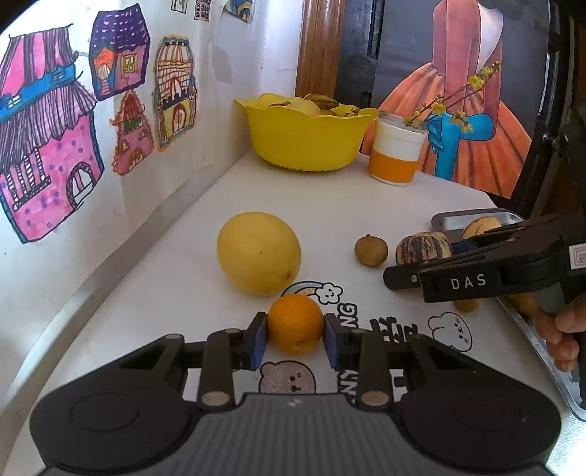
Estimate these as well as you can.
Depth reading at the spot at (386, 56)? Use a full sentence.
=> In this image, the depth of the spot at (386, 56) is roughly 21.1 inches.
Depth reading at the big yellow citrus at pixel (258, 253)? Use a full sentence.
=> In this image, the depth of the big yellow citrus at pixel (258, 253) is roughly 6.3 inches.
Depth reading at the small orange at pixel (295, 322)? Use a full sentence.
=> In this image, the depth of the small orange at pixel (295, 322) is roughly 5.2 inches.
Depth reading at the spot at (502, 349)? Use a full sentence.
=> In this image, the depth of the spot at (502, 349) is roughly 6.3 inches.
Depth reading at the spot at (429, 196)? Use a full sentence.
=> In this image, the depth of the spot at (429, 196) is roughly 14.9 inches.
